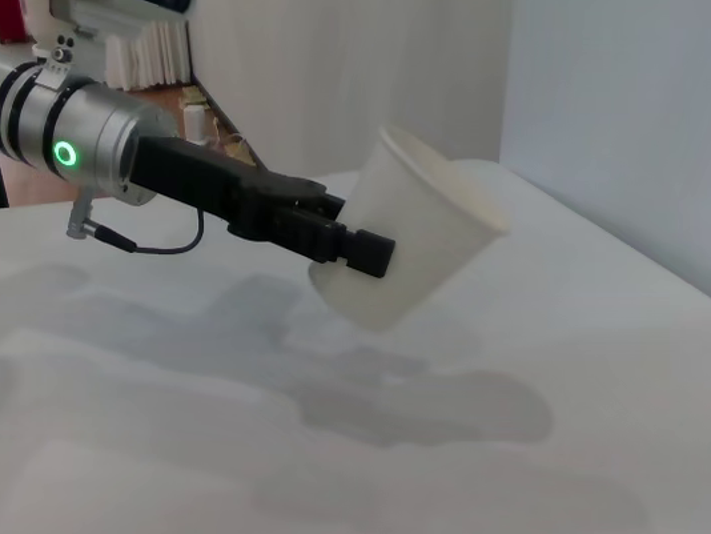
- Can you tell how far pixel (145, 377) is from the camera? A rough figure will do. Write numbers in words.
- Four hundred fifty-nine millimetres
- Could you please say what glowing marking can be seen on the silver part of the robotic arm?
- There is a glowing green ring on the silver part of the arm.
- The cup seen at (409, 249) is it farther from camera than pixel (155, 52)? Yes or no?
- No
- Given pixel (330, 510) and pixel (252, 418), return the one closer to the camera.
- Pixel (330, 510)
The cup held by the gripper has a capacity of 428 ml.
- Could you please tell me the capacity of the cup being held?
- 428 ml
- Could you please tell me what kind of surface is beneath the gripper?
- It is a smooth, plain white surface, like a tabletop, with soft grey shadows on it.
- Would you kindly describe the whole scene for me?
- A silver robotic arm with a black gripper reaches in from the left and holds a tilted, off-white cup above a white surface. Soft shadows fall on the surface below. Pale upright panels or walls stand behind it, with a reddish-brown floor and some cluttered items in the background at the upper left.
